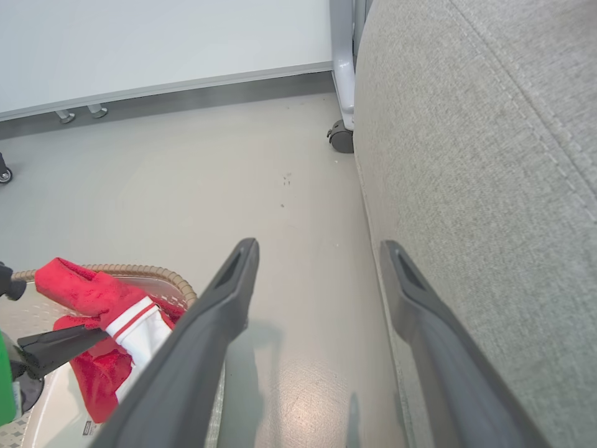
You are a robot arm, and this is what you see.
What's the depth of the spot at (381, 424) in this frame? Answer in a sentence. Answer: The spot at (381, 424) sits 0.338 meters from the camera.
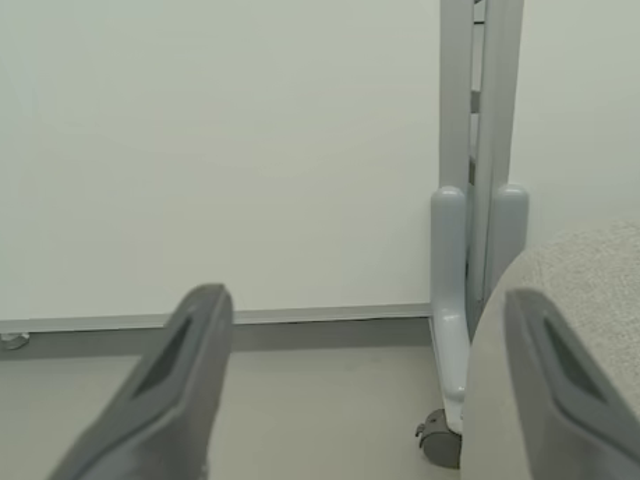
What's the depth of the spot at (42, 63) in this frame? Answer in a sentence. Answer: The spot at (42, 63) sits 0.717 meters from the camera.
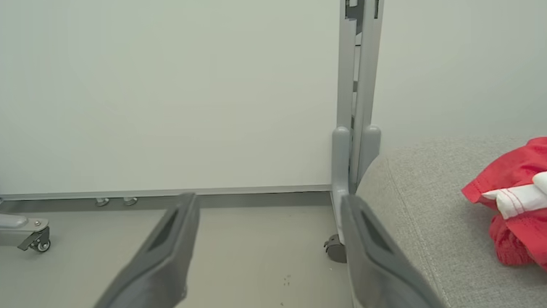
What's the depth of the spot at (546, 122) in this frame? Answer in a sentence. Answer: The spot at (546, 122) sits 0.809 meters from the camera.
